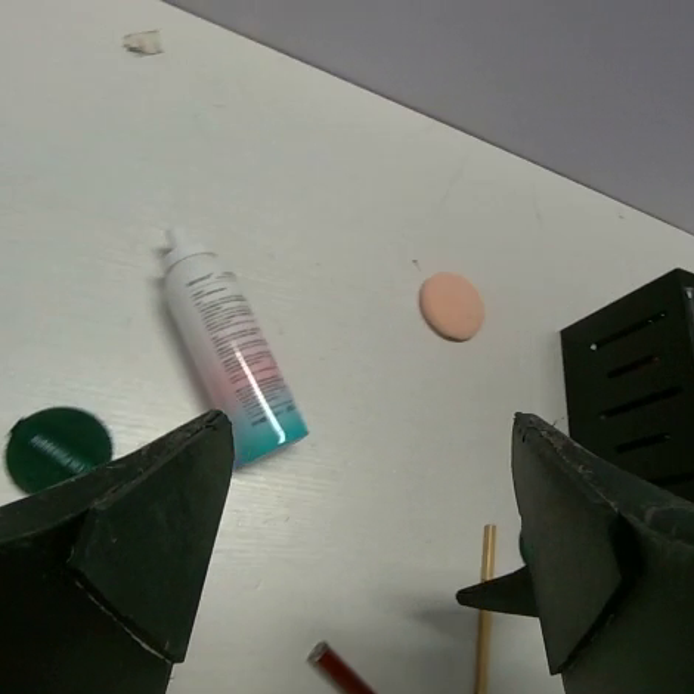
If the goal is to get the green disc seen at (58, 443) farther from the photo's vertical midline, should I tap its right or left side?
right

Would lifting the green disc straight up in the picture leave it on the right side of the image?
no

